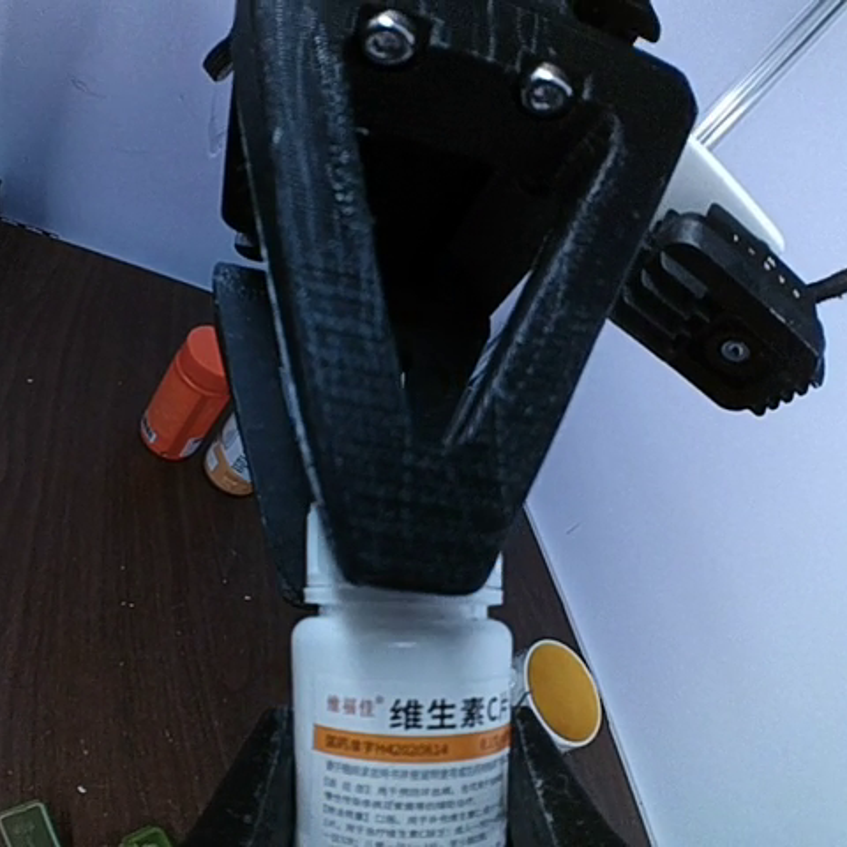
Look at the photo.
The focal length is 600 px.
find the forward offset of the orange bottle near <189, 401> from the fingertips along the gripper's pointing direction
=> About 0.329 metres.
the move, not forward, that aims the claw at the white bottle near <401, 674>?
=> 0.001 metres to the left, 0.031 metres up.
By how much, and which way, is the orange bottle near <189, 401> off to the side of the gripper?
=> 0.154 metres to the left.
